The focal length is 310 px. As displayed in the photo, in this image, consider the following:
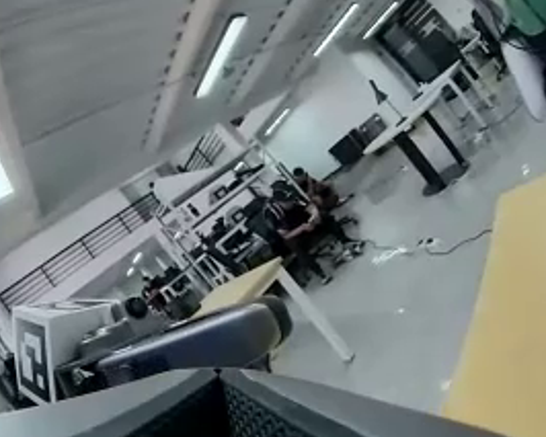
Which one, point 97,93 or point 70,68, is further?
point 97,93

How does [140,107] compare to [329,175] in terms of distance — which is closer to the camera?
[140,107]

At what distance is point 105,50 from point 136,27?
0.33 metres

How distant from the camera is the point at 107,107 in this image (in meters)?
2.77

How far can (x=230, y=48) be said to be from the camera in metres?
3.01

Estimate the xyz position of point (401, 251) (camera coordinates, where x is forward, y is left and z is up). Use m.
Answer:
(2.470, -1.037, -0.263)

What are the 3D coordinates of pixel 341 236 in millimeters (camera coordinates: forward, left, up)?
(3287, -726, -195)

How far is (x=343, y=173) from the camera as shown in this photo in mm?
4579

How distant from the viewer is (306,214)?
327.1cm

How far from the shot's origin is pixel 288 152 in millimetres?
4616

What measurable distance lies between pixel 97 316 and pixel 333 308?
2.46 metres

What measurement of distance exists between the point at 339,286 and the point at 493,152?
1.88m

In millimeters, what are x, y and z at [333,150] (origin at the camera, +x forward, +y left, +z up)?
(4542, -903, 990)

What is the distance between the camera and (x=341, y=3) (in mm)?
4309

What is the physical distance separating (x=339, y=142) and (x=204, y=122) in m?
1.98

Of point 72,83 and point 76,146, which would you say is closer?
point 72,83

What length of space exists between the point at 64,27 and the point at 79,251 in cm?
304.8

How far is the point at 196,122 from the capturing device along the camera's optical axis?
3949 millimetres

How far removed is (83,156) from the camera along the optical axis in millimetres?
3034

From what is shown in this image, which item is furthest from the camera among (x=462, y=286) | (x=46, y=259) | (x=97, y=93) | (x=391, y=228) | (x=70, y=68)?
(x=46, y=259)

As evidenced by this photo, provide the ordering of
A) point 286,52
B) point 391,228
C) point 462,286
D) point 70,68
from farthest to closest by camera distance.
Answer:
1. point 286,52
2. point 391,228
3. point 70,68
4. point 462,286

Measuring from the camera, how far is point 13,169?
6.655ft

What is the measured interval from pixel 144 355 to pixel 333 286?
286.2 cm
